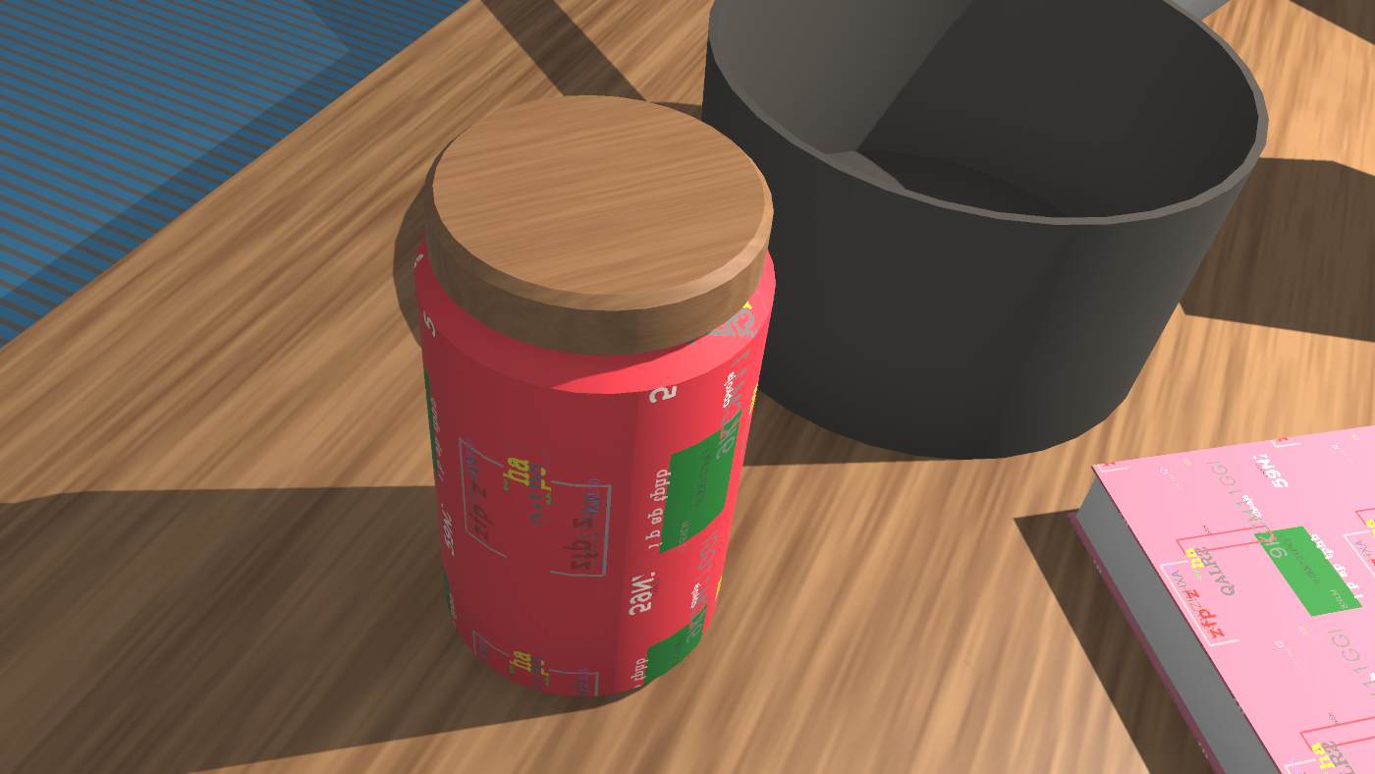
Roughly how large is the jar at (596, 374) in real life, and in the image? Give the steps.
Physical size: about 14.5 cm
Edges: (589, 95), (606, 694)
Size in the image = sqrt((606 - 589)^2 + (694 - 95)^2) = 599 px
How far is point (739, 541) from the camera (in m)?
0.344
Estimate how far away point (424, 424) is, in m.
0.364
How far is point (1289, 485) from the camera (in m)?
0.346
